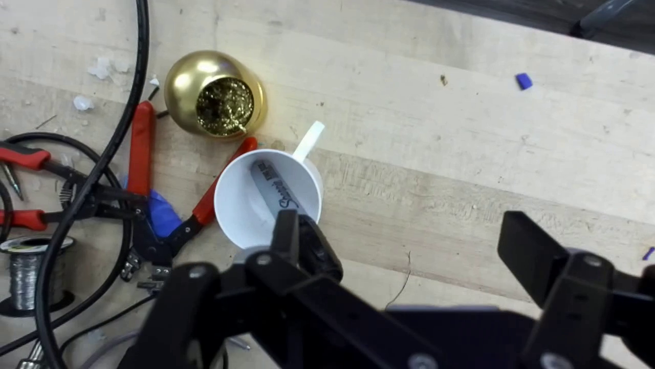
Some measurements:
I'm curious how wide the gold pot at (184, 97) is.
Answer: 0.079 m
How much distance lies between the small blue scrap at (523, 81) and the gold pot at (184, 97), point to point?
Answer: 0.269 m
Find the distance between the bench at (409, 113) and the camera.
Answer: 0.322 m
